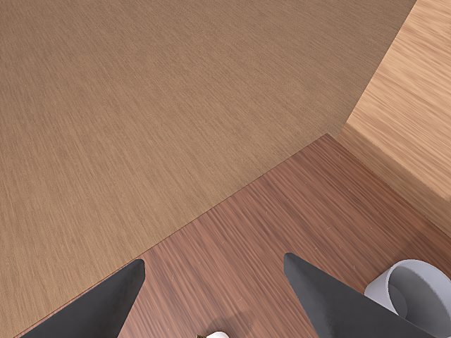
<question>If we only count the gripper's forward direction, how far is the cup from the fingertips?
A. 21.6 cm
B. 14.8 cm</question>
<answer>A. 21.6 cm</answer>
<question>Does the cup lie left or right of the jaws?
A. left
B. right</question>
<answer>B. right</answer>
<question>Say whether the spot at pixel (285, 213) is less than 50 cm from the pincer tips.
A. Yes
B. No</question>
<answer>A. Yes</answer>
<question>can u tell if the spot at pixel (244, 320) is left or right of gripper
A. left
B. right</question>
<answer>B. right</answer>
